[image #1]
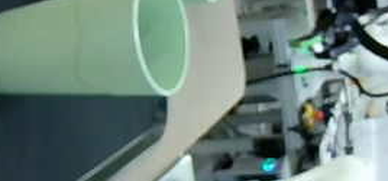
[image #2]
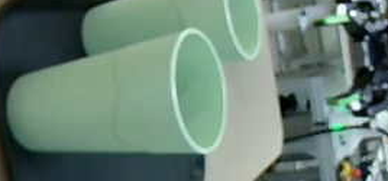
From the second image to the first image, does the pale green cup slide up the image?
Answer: yes
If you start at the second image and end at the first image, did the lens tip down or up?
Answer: down
